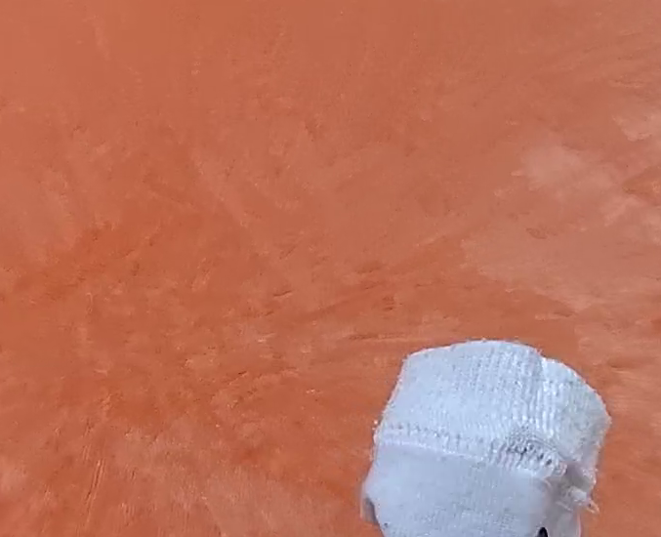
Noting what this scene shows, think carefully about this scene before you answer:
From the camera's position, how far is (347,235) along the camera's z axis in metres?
0.262

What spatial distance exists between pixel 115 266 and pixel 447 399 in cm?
18.9

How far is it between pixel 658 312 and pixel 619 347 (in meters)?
0.031

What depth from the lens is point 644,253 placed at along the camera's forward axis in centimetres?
25.9

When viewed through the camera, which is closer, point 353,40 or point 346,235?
point 346,235

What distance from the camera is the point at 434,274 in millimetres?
248

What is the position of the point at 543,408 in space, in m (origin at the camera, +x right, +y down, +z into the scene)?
(0.038, 0.025, 0.102)

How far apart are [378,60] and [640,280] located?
20.4 cm

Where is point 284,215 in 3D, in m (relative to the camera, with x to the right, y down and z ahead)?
(-0.021, -0.024, 0.270)

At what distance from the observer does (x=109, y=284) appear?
247 millimetres

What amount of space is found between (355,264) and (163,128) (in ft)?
0.464

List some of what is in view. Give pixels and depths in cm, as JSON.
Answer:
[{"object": "crumpled white sock", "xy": [481, 520], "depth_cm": 9.4}, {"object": "blanket", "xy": [174, 198], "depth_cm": 27.9}]

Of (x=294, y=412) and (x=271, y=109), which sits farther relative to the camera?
(x=271, y=109)

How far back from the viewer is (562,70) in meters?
0.359

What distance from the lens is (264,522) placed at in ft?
0.603

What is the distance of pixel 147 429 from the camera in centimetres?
20.5

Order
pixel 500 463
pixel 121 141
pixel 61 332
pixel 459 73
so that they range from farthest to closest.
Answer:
pixel 459 73 > pixel 121 141 > pixel 61 332 > pixel 500 463

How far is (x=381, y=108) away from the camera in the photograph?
322 mm
